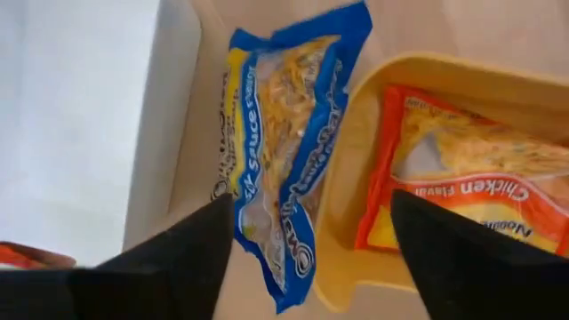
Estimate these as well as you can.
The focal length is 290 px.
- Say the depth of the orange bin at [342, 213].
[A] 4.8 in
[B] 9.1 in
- B
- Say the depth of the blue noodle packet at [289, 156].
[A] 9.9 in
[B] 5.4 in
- B
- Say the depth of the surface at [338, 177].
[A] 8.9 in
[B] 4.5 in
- A
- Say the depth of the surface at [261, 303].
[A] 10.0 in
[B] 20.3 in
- A
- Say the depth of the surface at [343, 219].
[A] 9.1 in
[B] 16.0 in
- A
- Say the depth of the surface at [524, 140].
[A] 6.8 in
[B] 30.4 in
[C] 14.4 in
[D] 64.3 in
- A
